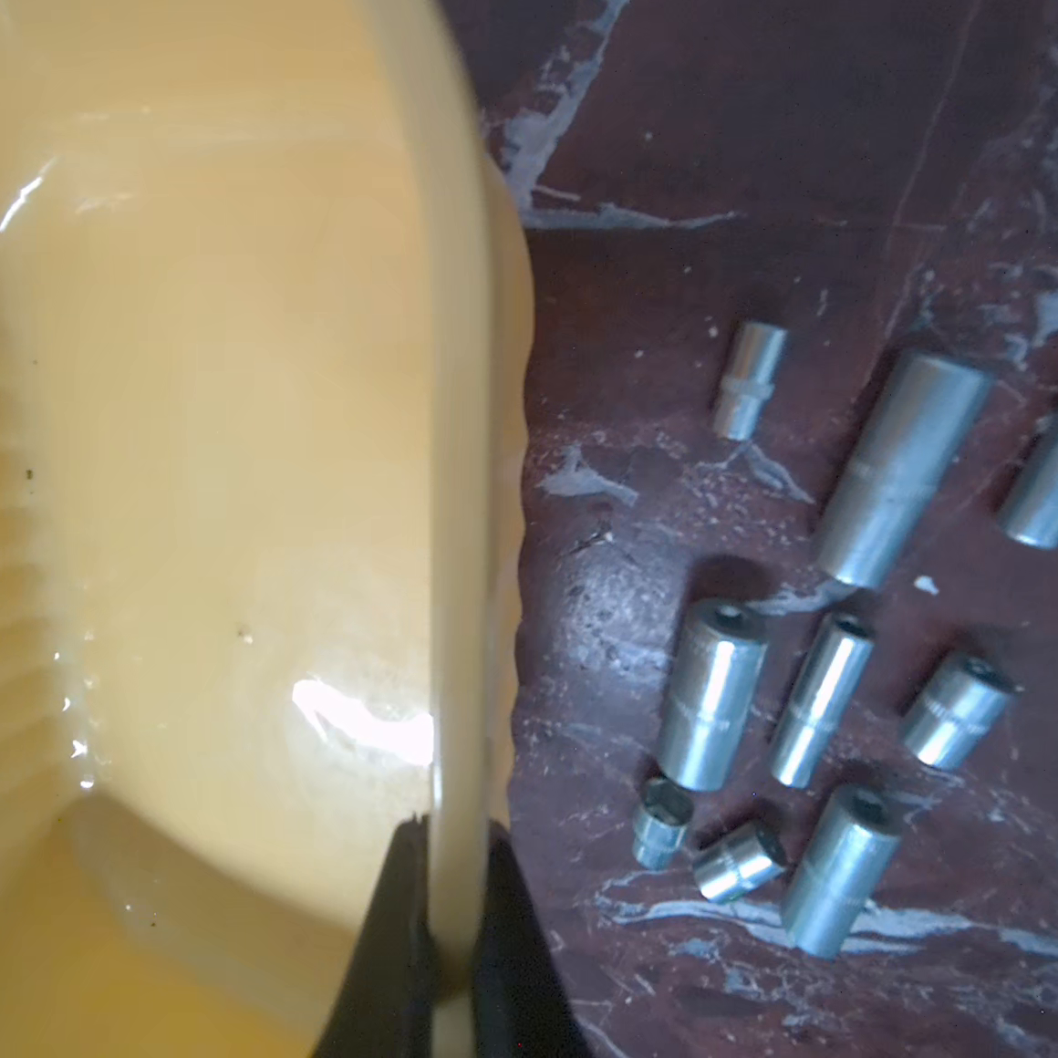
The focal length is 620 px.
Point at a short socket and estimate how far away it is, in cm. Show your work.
Pixel: (967, 695)
Edges: (916, 756), (990, 666)
Apparent size = √((990 − 916)² + (756 − 666)²) = 117 px
Physical size ≈ 2.7 cm
Depth = focal length × physical size / apparent size = 620 × 2.7 / 117 = 14.3 cm
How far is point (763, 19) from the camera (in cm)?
12.2
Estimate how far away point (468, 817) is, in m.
0.070
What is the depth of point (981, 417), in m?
0.135
